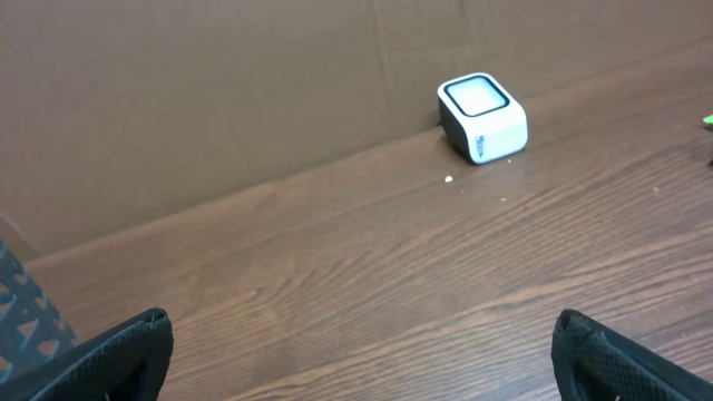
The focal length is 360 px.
Operator: Need to know if the point at (231, 100) is further from the camera than the point at (579, 219).
Options: Yes | No
Robot: Yes
Operator: Compute the depth of the point at (422, 47) in camera coordinates.
Options: 23.1 inches | 38.4 inches
Robot: 23.1 inches
Operator: What's the distance to the point at (110, 212) from the camera position?
Options: 24.7 inches | 50.5 inches
Robot: 24.7 inches
Operator: If you measured from the camera, would the point at (242, 384) or the point at (49, 116) be closer?
Options: the point at (49, 116) | the point at (242, 384)
Robot: the point at (242, 384)
